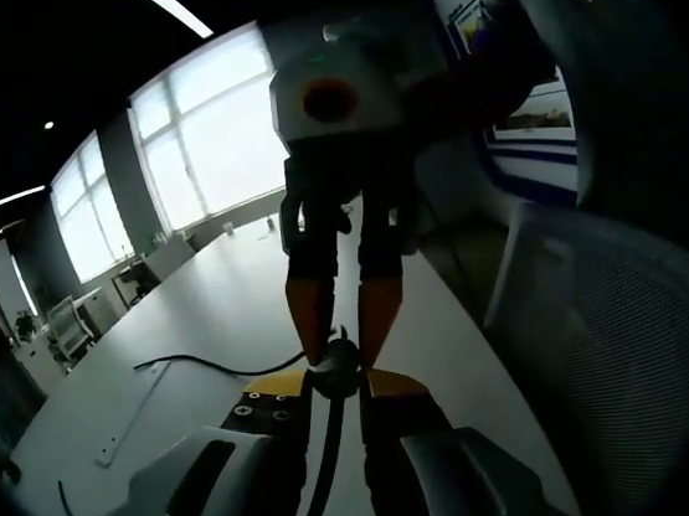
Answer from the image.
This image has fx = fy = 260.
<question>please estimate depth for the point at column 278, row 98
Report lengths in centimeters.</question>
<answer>12 centimetres.</answer>
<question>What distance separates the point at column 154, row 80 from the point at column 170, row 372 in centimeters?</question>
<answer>326 centimetres.</answer>
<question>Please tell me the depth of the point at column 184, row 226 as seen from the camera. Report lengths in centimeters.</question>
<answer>261 centimetres.</answer>
